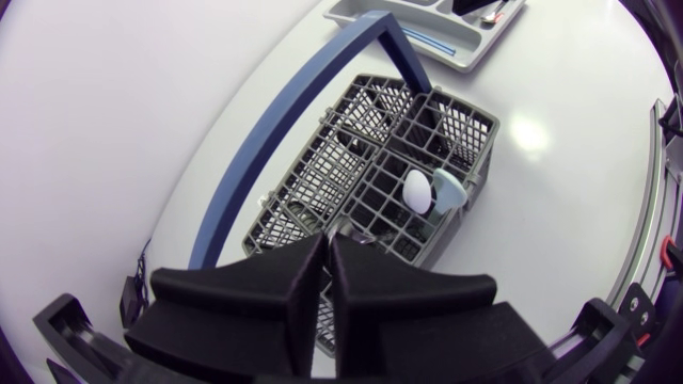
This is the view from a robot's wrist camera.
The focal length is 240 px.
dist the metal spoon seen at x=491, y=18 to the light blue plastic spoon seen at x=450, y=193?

Approximately 0.386 m

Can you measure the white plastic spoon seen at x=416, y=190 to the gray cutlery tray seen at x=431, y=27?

Approximately 0.357 m

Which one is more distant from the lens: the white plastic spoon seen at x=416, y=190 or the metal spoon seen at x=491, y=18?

The metal spoon

